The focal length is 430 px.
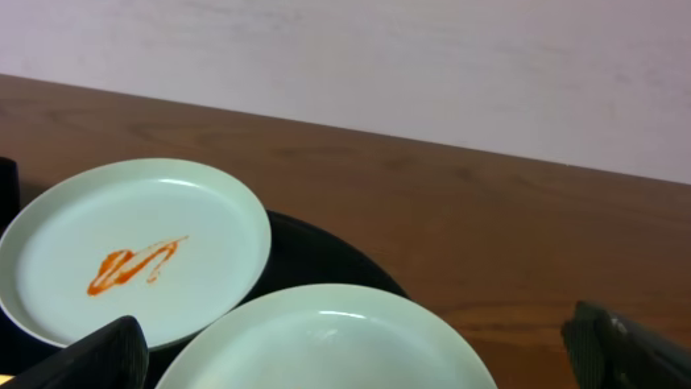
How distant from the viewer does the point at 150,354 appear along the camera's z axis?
28.4cm

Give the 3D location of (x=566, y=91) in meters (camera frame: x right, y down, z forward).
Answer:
(0.276, -0.129, 0.531)

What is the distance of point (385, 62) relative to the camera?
554 mm

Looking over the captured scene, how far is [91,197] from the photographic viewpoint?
0.39 metres

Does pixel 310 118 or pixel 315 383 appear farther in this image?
pixel 310 118

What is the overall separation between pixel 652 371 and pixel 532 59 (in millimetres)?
522

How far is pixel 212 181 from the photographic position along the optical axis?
403mm

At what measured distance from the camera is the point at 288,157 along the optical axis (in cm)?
55.3

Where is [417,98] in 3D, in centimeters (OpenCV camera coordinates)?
(9.6, -12.9, 56.9)

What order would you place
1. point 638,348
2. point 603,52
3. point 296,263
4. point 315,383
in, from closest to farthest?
point 638,348 → point 315,383 → point 296,263 → point 603,52

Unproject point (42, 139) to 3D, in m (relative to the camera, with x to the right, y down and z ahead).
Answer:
(-0.374, -0.069, 0.522)

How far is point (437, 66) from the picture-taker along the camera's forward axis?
1.789 feet

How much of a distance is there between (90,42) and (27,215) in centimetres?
37.2

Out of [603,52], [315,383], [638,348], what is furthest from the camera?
[603,52]

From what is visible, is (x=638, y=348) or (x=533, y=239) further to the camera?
(x=533, y=239)

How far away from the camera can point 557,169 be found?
586 millimetres

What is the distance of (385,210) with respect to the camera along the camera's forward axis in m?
0.47

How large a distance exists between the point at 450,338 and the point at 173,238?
239 mm

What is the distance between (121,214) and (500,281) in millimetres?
348

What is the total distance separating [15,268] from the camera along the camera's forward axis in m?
0.32

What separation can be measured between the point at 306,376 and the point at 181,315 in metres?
0.10

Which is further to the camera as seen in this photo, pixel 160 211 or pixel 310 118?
pixel 310 118

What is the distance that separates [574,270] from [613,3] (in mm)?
308
